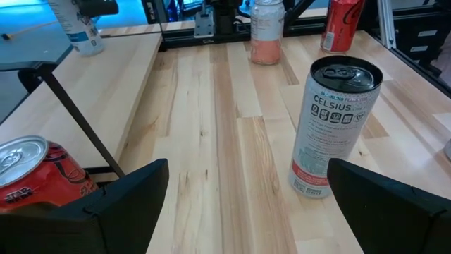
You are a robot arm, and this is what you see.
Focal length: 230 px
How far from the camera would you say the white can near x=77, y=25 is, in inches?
Approx. 17 inches
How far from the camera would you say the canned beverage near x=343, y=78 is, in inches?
Approx. 7 inches
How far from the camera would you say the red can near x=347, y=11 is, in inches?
Approx. 20 inches
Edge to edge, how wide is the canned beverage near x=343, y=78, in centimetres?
Approx. 5 centimetres
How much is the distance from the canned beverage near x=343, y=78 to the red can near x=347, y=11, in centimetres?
Approx. 43 centimetres
